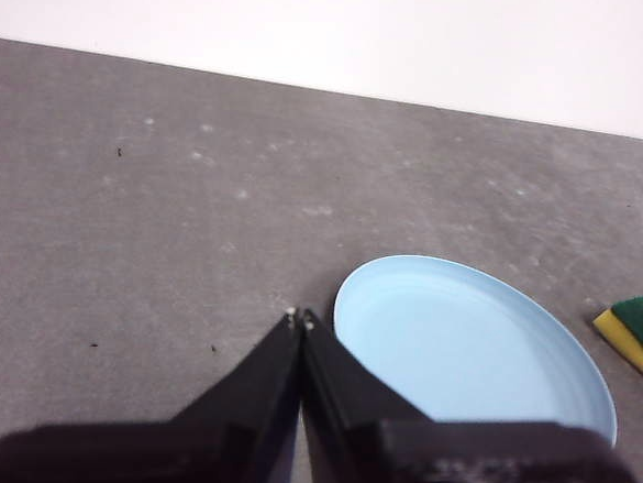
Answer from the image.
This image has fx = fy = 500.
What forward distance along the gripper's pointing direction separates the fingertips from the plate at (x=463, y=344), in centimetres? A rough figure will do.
22 centimetres
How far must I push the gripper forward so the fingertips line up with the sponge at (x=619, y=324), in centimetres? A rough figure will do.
26 centimetres
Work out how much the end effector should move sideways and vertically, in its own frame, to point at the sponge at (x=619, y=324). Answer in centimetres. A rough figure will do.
27 centimetres to the right / 16 centimetres down
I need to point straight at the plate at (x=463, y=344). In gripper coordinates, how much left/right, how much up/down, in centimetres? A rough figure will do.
13 centimetres to the right / 15 centimetres down
